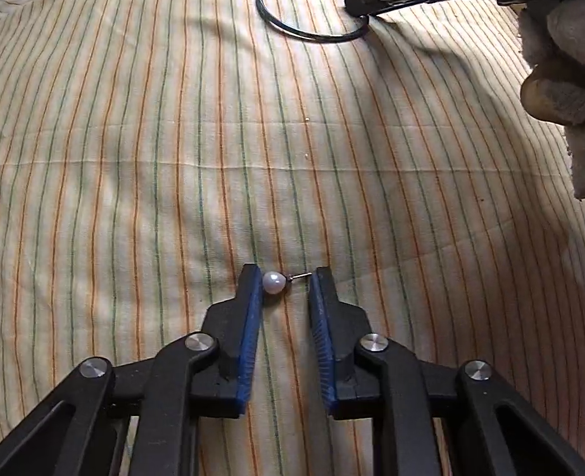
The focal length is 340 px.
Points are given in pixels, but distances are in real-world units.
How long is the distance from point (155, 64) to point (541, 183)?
215mm

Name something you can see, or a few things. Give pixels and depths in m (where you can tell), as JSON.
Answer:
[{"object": "pearl stud earring", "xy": [274, 282], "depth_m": 0.122}, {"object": "ring", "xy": [310, 10]}, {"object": "striped cloth", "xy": [115, 172], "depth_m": 0.130}]

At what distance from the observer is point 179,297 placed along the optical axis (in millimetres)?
120

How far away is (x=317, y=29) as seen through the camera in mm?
167

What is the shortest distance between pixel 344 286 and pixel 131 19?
186mm

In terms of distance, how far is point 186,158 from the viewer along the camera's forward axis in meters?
0.135

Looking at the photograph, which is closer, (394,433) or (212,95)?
(394,433)

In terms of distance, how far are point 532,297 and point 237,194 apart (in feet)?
0.468

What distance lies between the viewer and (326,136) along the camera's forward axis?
0.145 m

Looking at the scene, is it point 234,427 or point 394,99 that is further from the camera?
point 394,99

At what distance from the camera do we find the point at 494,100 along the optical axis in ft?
0.536

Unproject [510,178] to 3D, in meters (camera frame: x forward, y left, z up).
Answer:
(0.149, -0.112, 0.027)

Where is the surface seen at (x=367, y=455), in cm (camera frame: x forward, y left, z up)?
(11.0, -2.8, -8.4)

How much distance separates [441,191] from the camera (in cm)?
14.3

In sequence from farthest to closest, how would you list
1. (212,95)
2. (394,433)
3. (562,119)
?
(212,95) > (562,119) > (394,433)

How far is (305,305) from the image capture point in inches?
4.91

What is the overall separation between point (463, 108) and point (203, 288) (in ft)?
0.511

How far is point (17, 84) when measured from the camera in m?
0.134
